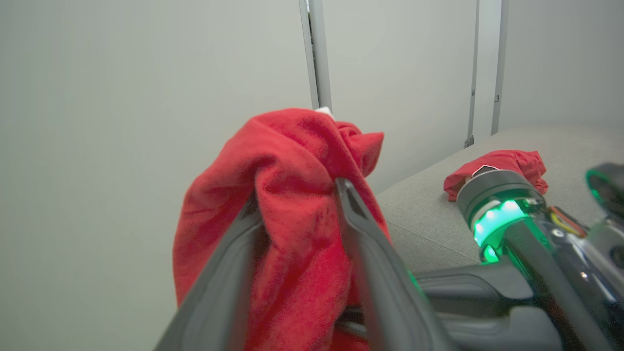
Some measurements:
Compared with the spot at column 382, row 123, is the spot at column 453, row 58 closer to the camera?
No

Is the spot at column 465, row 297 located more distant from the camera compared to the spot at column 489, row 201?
No

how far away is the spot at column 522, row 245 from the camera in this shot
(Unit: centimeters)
The depth is 10.2 cm.

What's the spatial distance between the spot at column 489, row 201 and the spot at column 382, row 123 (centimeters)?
Best guess: 86.5 cm.

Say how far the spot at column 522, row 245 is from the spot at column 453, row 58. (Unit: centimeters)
roughly 134.0 cm

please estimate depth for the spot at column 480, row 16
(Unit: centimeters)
Approximately 120.2 cm.

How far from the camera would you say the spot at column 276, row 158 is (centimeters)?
The camera is 8.8 cm from the spot at column 276, row 158.

